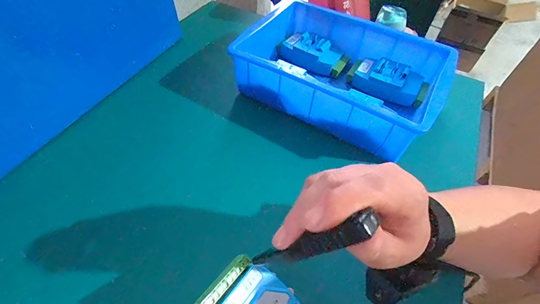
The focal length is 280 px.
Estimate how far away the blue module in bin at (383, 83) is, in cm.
46.4
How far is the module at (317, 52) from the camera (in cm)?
49.9
